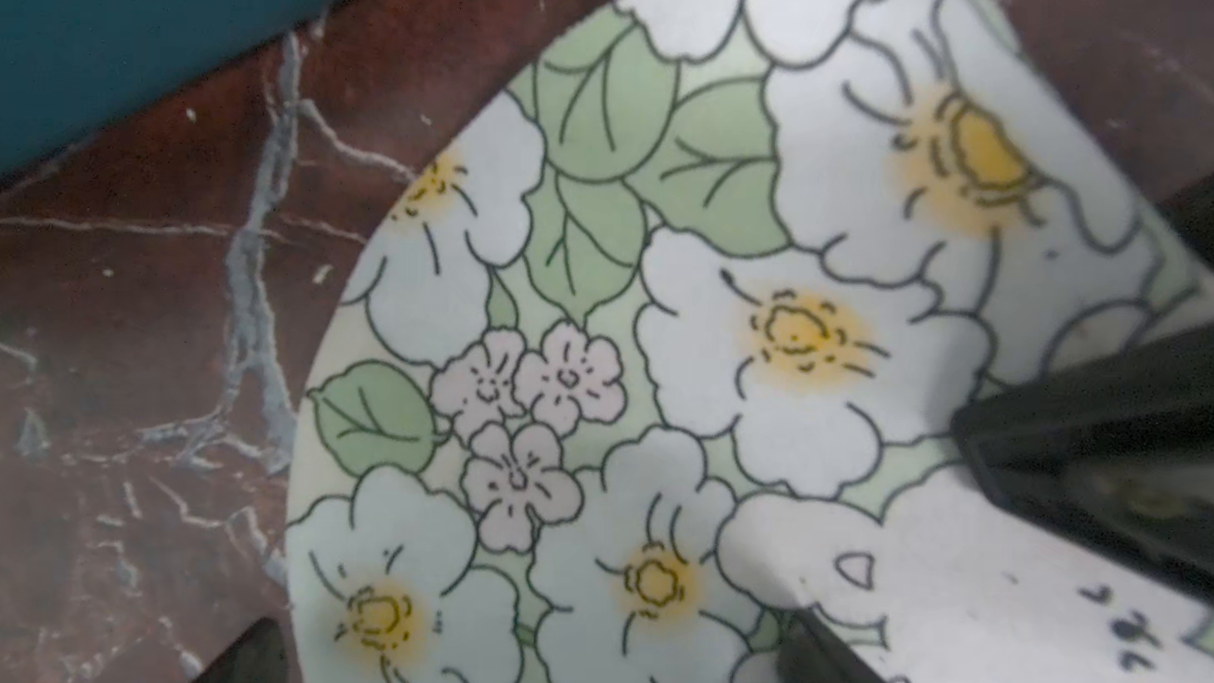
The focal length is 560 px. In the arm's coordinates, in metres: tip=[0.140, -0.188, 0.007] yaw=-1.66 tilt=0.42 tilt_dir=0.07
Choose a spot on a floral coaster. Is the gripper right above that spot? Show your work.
Floral coaster: pixel (599, 388)
Where the gripper would land: (532, 628)
Error right in the image ≈ 0.011 m
Error up in the image ≈ 0.040 m
Image right, in the arm's axes = (cos(yaw), sin(yaw)) = (cos(-1.66), sin(-1.66)) = (-0.089, -0.996)
Image up, in the arm's axes = (-sin(yaw), cos(yaw)) = (0.996, -0.089)
Move = error right × image right + error up × image up = 0.011 × (-0.089, -0.996) + 0.040 × (0.996, -0.089) = (0.039, -0.015) m
New position = tip + move = (0.140, -0.188) + (0.039, -0.015) = (0.179, -0.203) m
Distance to move = √(0.039² + (-0.015)²) = 0.042 m
Lined up (within 0.02 m)? 0.042 ≥ 0.02, so no
